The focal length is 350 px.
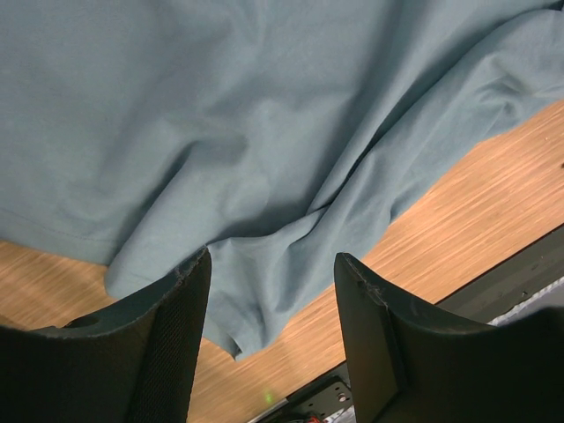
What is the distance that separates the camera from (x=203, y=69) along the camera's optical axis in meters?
0.204

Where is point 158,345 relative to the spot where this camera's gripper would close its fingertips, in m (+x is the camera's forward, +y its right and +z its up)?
(-0.069, -0.026, -0.013)

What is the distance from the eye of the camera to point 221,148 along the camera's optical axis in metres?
0.232

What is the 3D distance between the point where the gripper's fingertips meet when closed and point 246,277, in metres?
0.160

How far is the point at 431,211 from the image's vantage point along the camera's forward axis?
0.332 meters

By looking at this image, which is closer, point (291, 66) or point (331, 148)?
point (291, 66)

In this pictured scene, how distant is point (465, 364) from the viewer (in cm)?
5.1

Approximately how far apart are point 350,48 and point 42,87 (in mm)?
183

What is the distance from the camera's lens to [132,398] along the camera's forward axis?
0.220 ft

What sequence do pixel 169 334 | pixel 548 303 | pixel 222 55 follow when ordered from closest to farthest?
1. pixel 169 334
2. pixel 222 55
3. pixel 548 303

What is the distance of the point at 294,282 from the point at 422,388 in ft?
0.710

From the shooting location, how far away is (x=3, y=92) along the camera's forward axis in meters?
0.181

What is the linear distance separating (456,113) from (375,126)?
3.09 inches

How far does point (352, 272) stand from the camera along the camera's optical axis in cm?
11.7

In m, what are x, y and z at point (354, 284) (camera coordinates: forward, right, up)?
(0.112, 0.023, -0.023)

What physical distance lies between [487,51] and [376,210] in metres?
0.130

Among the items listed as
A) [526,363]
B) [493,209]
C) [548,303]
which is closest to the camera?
[526,363]

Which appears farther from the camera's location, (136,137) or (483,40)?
(483,40)

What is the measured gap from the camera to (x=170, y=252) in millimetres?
261

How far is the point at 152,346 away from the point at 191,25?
17.8 centimetres

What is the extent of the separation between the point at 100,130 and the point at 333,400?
0.430m

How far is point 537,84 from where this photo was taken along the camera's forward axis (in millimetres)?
243

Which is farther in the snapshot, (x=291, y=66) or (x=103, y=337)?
(x=291, y=66)

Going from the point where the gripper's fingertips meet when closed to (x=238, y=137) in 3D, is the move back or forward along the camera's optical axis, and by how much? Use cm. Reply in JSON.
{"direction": "forward", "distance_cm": 8.4}

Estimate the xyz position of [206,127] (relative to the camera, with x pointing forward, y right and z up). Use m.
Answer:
(0.223, -0.049, 0.056)

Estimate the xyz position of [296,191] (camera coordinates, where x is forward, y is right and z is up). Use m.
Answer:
(0.271, 0.011, 0.017)

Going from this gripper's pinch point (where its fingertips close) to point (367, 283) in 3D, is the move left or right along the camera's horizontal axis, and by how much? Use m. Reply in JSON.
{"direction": "right", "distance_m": 0.029}
